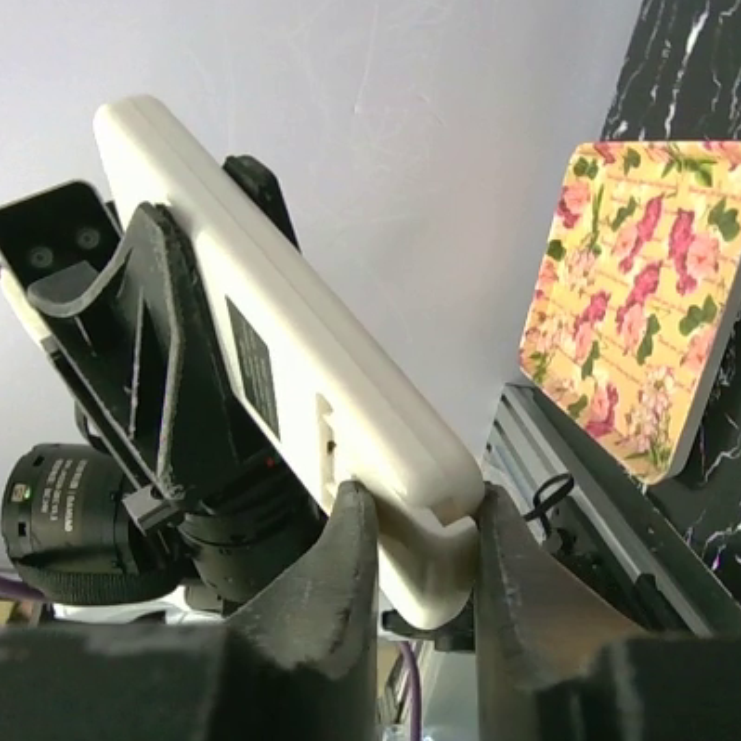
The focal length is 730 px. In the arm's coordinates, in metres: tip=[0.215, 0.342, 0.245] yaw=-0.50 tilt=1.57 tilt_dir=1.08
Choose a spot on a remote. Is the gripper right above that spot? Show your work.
Remote: at (262, 337)
Spot straight below the gripper: (436, 503)
Gap right in the image: about 0.013 m (as if seen from straight overhead; perspective puts the point's pixel left of the landing spot)
Gap up in the image: about 0.023 m
Image right, in the arm's axes = (cos(yaw), sin(yaw)) = (cos(-0.50), sin(-0.50)) = (0.878, -0.479)
Image up, in the arm's axes = (-sin(yaw), cos(yaw)) = (0.479, 0.878)
Move = gap right * image right + gap up * image up = 0.013 * (0.878, -0.479) + 0.023 * (0.479, 0.878) = (0.022, 0.014) m
Target = tip + move = (0.215, 0.342) + (0.022, 0.014) = (0.237, 0.356) m
Distance to move = sqrt(0.022^2 + 0.014^2) = 0.026 m
Lined up (within 0.02 m)? 0.026 >= 0.02, so no
